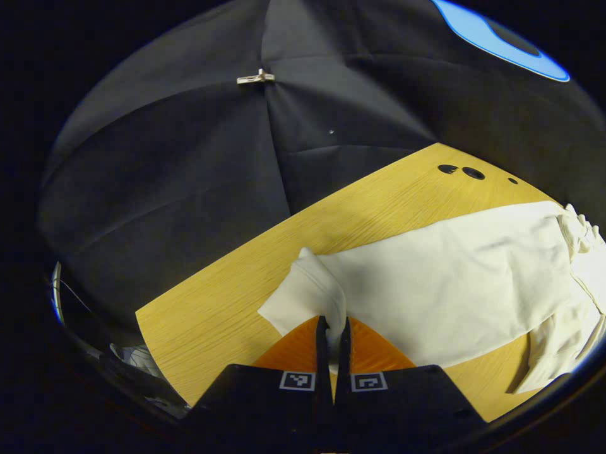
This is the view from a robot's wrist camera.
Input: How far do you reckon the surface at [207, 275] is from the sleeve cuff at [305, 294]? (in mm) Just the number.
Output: 125
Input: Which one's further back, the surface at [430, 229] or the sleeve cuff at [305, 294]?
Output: surface at [430, 229]
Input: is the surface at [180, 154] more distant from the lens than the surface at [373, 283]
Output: Yes
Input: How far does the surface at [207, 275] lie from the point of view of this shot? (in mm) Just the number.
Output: 209
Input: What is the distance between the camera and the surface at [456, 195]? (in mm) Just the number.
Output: 263
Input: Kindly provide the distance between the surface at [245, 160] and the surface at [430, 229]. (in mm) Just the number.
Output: 483
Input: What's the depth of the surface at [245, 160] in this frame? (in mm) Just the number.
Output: 510
